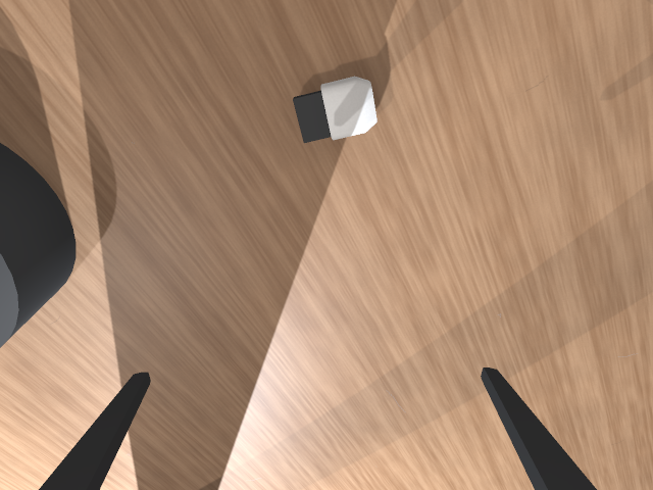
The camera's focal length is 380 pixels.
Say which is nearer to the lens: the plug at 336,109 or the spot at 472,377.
The plug at 336,109
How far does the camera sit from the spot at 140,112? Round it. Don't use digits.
Seven inches
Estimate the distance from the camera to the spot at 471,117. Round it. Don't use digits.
Seven inches
